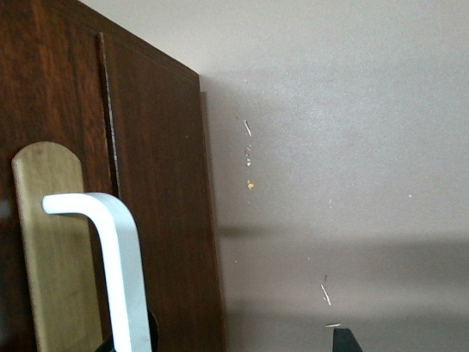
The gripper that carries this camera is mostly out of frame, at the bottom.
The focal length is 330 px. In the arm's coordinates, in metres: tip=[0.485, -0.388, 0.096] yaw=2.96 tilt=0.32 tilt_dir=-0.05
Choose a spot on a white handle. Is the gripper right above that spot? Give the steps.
White handle: at (111, 217)
Where the gripper would land: (285, 271)
Error right in the picture ≈ -0.028 m
Error up in the picture ≈ 0.065 m
Picture right, in the arm's axes = (cos(yaw), sin(yaw)) = (cos(2.96), sin(2.96)) = (-0.984, 0.181)
Picture up, in the arm's axes = (-sin(yaw), cos(yaw)) = (-0.181, -0.984)
Move = error right · picture right + error up · picture up = -0.028 · (-0.984, 0.181) + 0.065 · (-0.181, -0.984) = (0.016, -0.069) m
Target = tip + move = (0.485, -0.388) + (0.016, -0.069) = (0.501, -0.457) m
Distance to move = √(0.016² + (-0.069)²) = 0.071 m
Lined up (within 0.02 m)? 0.071 ≥ 0.02, so no
